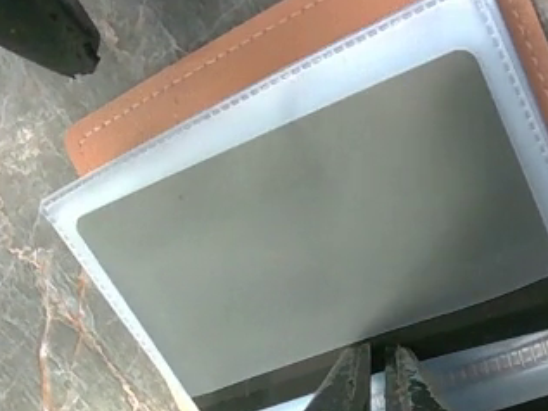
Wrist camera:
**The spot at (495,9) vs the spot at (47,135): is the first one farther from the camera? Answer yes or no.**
no

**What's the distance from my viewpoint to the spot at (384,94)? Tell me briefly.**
Roughly 13.5 centimeters from the viewpoint.

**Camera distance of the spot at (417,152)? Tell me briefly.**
Estimated at 13.5 centimeters.

